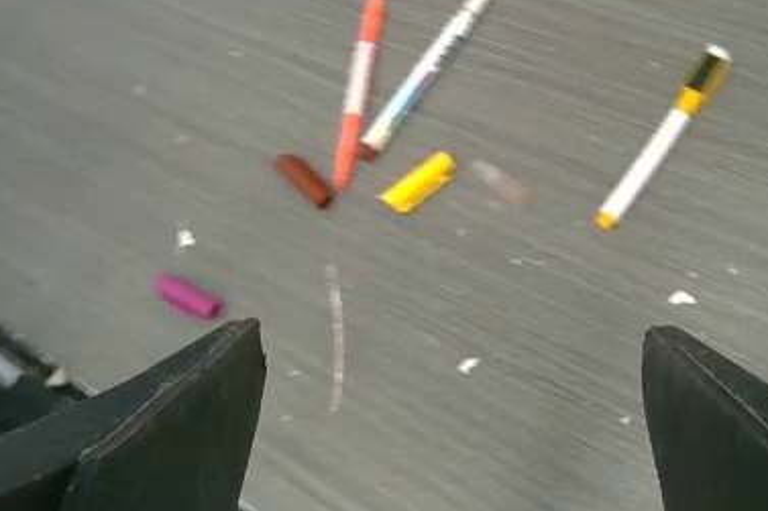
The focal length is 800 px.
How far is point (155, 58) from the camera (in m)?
0.527
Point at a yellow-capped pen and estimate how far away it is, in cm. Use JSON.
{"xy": [705, 78], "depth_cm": 40.4}
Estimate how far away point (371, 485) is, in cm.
38.2
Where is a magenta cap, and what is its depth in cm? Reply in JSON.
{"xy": [176, 292], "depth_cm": 44.1}
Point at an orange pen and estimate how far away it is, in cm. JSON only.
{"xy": [371, 27], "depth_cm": 48.2}
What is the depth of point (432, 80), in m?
0.460
